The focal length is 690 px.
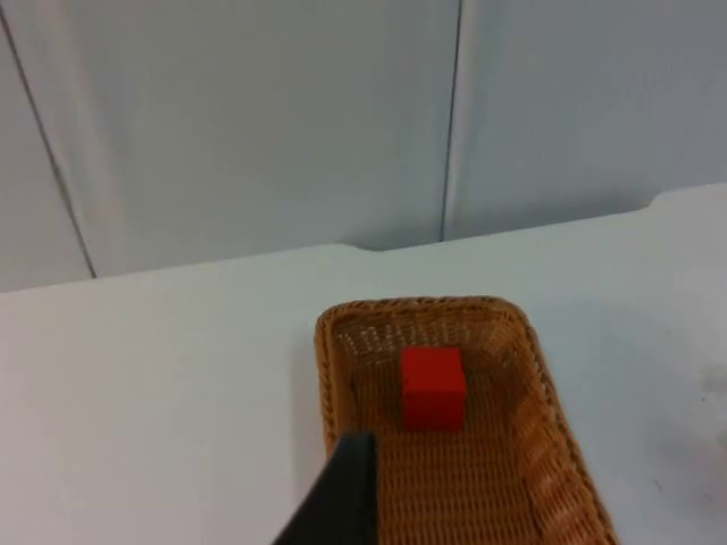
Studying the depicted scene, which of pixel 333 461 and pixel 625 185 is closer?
pixel 333 461

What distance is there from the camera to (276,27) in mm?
615

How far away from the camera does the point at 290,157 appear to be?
71.2 centimetres

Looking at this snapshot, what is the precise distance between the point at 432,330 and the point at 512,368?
8.0 cm

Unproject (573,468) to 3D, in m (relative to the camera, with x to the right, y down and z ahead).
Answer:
(0.148, 0.132, 0.506)

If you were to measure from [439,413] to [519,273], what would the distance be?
0.856ft

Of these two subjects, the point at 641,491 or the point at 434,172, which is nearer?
the point at 641,491

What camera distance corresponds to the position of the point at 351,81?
0.670 meters

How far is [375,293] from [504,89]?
250 mm

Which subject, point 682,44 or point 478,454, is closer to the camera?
point 478,454

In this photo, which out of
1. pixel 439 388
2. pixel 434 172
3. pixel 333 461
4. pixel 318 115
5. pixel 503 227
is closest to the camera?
pixel 333 461

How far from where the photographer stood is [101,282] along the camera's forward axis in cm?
74.9

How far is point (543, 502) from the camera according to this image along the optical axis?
1.731 feet

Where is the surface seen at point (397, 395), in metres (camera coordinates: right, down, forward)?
(0.025, 0.098, 0.615)

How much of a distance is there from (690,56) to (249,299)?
1.762ft

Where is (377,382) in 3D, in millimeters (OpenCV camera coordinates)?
(9, 88, 628)

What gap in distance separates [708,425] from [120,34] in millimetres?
601

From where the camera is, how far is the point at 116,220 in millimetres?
709

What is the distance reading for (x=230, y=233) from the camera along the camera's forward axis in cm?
75.8

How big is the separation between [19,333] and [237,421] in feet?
0.829

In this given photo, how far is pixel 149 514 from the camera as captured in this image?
54.0 cm

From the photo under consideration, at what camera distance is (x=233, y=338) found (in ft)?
2.249

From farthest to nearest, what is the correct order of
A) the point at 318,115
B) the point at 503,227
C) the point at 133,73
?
the point at 503,227 > the point at 318,115 > the point at 133,73
